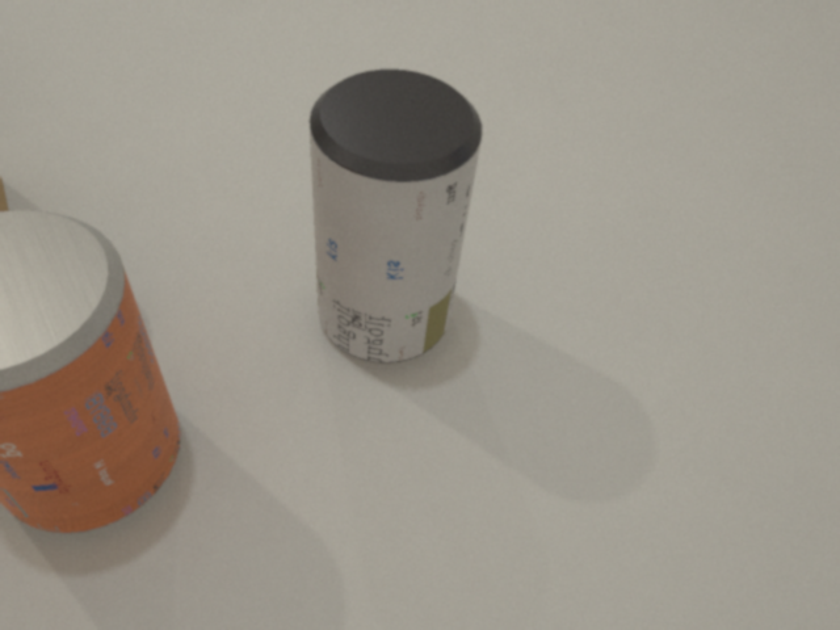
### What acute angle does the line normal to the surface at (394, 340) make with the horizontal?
around 0 degrees

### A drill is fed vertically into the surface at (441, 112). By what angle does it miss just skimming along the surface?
around 90 degrees

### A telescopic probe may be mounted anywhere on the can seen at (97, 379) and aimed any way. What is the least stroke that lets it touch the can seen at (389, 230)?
around 78 mm

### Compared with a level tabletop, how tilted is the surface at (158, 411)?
around 90 degrees

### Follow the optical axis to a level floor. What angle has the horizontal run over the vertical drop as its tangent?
around 39 degrees

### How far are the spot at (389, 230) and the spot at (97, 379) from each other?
around 114 mm

